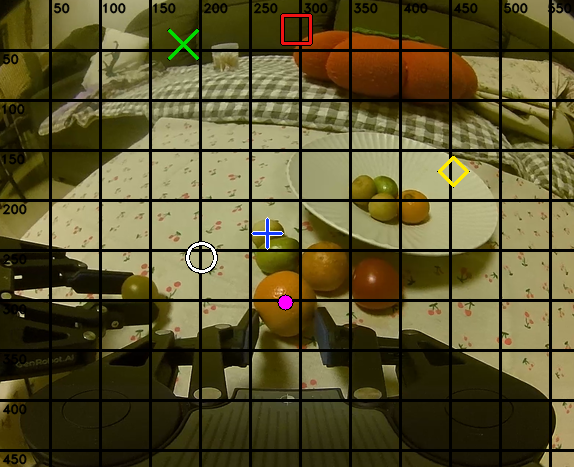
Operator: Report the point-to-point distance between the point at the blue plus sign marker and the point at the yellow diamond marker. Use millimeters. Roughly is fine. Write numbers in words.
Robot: two hundred twenty-two millimetres
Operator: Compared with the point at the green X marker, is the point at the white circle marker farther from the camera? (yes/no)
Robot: no
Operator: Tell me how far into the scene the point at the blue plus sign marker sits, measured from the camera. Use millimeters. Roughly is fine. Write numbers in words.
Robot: two hundred twenty-one millimetres
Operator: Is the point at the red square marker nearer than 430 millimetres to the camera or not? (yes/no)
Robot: no
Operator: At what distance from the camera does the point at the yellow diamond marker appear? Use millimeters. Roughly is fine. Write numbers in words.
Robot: two hundred sixty-five millimetres
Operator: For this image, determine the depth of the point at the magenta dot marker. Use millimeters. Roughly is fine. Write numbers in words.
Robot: one hundred fifty-four millimetres
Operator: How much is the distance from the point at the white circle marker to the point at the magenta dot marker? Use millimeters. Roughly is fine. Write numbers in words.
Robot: one hundred four millimetres
